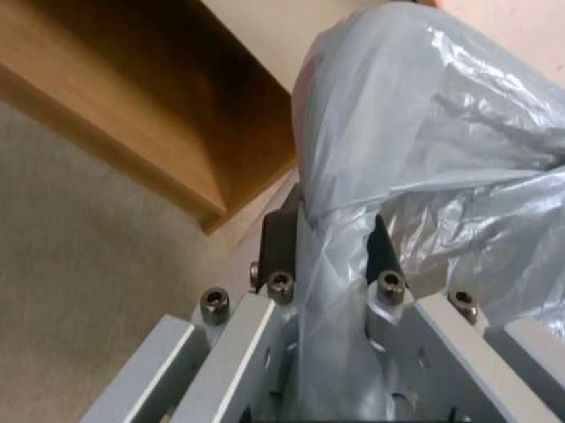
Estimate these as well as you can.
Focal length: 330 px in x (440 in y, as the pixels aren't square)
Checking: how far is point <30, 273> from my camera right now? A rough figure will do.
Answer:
About 15in from the camera.
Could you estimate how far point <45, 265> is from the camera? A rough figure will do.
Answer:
Somewhere near 15in.
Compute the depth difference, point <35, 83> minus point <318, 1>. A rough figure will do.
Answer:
3in behind.
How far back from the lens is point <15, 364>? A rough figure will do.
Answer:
The depth is 13in.
